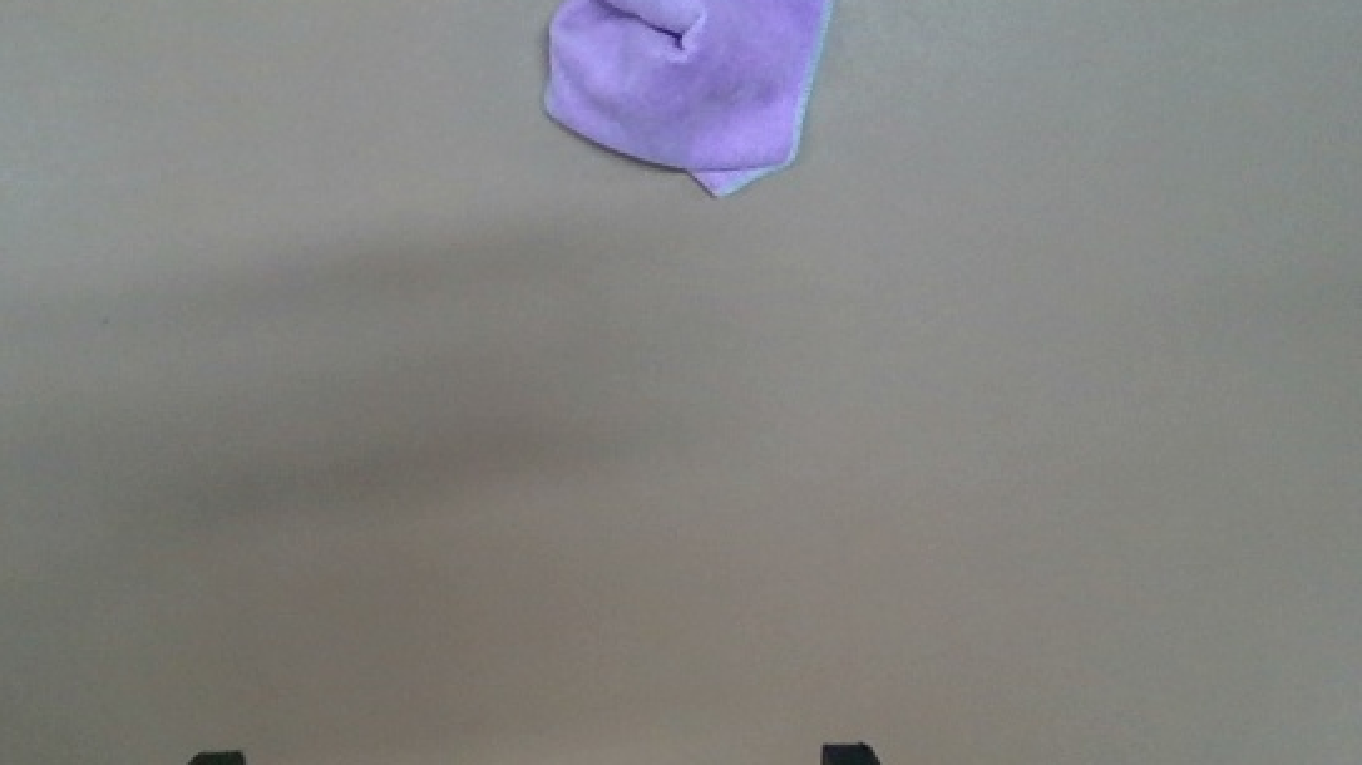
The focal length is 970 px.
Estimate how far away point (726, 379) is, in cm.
55.7
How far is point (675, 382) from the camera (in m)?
0.558
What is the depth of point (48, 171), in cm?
51.8
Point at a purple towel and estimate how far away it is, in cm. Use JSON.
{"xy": [686, 38], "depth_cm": 46.2}
